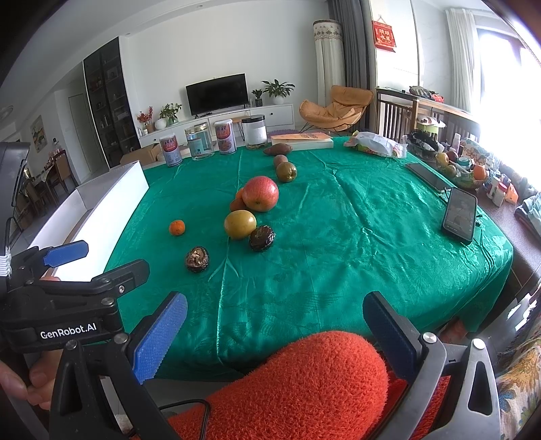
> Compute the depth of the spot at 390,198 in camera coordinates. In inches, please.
15
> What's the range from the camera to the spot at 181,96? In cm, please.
235
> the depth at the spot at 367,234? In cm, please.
32
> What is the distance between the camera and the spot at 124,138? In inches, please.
97
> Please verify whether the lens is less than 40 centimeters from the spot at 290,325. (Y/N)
Y
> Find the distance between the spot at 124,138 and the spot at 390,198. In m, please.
3.66
